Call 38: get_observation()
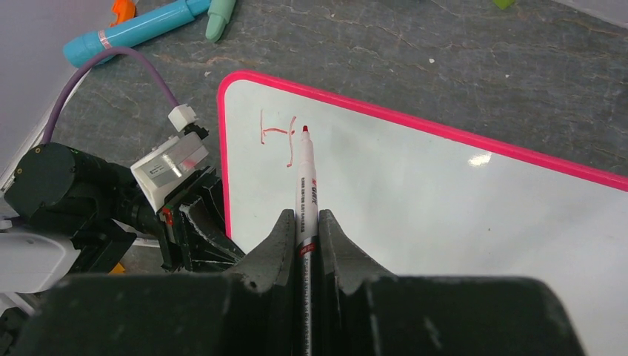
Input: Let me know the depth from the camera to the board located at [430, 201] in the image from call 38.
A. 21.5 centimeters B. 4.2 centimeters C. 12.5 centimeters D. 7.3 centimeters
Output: A
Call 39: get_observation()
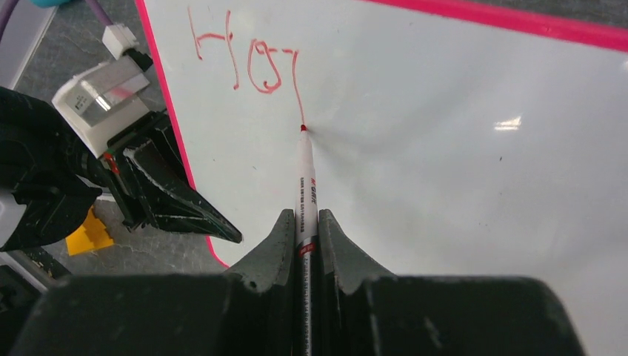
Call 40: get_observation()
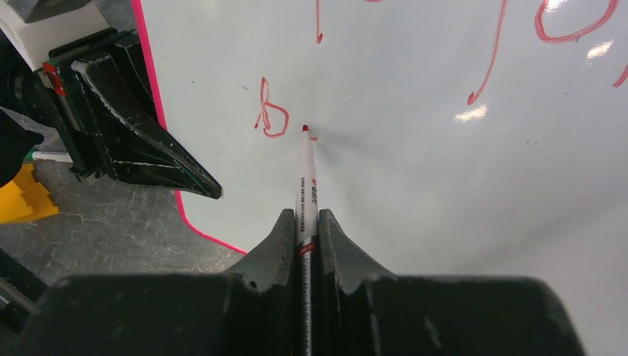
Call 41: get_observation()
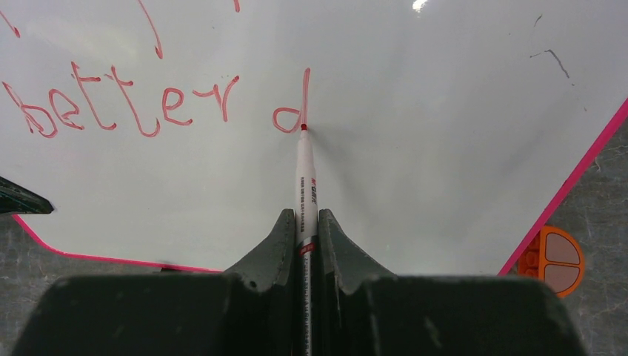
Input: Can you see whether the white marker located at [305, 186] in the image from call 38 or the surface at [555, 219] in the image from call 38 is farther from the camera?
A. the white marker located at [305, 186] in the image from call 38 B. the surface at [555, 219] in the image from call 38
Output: B
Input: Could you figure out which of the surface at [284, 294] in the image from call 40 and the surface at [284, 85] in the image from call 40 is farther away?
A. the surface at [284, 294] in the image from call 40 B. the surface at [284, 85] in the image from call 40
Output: B
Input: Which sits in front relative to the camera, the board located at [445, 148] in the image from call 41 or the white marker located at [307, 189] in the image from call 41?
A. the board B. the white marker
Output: B
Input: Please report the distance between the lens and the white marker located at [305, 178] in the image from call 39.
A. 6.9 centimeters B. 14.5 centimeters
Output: B
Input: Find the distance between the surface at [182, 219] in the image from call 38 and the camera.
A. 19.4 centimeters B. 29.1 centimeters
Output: B
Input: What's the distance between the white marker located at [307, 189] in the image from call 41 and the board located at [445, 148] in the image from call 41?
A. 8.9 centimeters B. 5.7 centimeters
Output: A
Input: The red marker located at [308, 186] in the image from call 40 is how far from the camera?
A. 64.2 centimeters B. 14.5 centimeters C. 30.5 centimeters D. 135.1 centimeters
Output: B
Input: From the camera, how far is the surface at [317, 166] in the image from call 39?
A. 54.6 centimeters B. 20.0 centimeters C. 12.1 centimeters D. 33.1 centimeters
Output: B
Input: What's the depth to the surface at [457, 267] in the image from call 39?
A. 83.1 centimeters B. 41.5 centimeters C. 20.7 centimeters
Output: C
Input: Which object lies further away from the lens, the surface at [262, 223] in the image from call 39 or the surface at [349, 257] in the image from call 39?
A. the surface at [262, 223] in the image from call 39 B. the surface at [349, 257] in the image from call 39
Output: A
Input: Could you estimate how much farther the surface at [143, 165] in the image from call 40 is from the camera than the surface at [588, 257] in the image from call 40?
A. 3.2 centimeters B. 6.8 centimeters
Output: B
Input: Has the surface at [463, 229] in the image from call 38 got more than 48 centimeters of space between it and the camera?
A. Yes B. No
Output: B
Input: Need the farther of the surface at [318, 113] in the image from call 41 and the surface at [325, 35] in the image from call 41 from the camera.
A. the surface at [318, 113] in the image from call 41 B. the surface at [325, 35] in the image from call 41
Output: A
